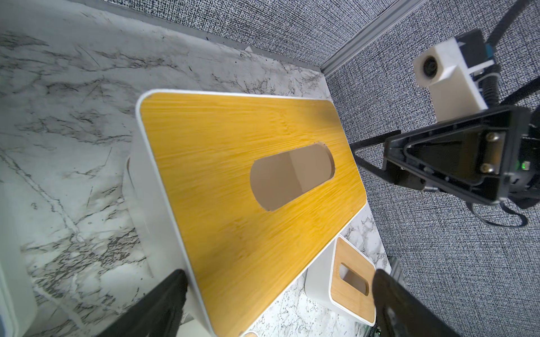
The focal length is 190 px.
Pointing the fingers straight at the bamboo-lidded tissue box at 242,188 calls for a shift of 0.020 metres left and 0.028 metres up.
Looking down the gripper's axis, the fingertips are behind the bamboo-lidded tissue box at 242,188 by 0.035 metres.
